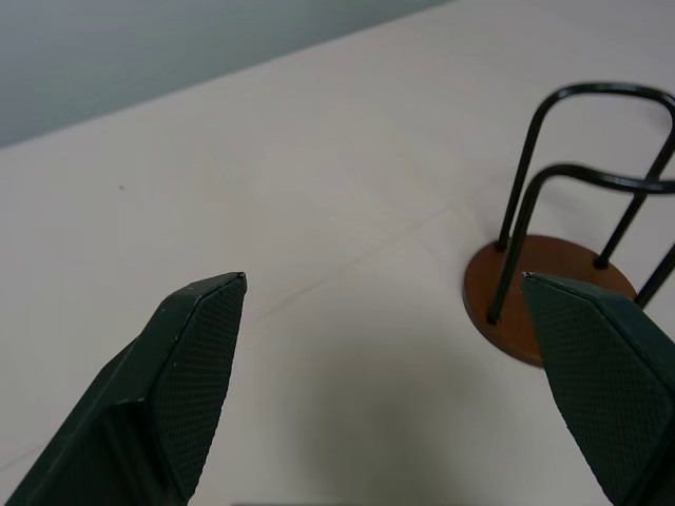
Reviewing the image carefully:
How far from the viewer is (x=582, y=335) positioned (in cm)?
7.8

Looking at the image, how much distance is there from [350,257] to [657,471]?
0.821ft

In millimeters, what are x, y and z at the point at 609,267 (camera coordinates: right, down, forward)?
(178, 8, 270)

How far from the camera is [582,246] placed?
28.9 centimetres

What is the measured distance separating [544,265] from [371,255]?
0.12 m

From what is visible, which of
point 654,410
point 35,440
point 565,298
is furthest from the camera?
point 35,440

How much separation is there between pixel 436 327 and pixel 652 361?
7.83 inches

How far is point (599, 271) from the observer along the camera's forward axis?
10.59 inches

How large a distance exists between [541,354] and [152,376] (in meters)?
0.08

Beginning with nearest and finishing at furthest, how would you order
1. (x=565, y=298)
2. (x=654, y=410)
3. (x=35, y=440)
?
1. (x=654, y=410)
2. (x=565, y=298)
3. (x=35, y=440)

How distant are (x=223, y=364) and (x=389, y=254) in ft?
0.75

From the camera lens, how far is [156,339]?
6.7 cm

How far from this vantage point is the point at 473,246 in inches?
11.92

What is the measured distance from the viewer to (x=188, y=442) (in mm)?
69

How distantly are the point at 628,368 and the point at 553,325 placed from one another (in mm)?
24

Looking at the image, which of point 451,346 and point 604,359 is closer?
point 604,359

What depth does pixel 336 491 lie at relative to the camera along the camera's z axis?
18.8 cm

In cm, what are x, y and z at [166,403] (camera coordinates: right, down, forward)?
(-2.6, 2.2, 6.2)

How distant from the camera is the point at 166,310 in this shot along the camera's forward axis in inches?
2.94

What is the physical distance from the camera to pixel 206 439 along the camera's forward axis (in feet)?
0.25

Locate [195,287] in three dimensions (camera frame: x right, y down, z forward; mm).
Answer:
(-30, 7, 89)

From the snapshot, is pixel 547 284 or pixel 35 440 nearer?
pixel 547 284

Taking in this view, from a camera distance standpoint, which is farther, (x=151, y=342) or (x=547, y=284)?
(x=547, y=284)
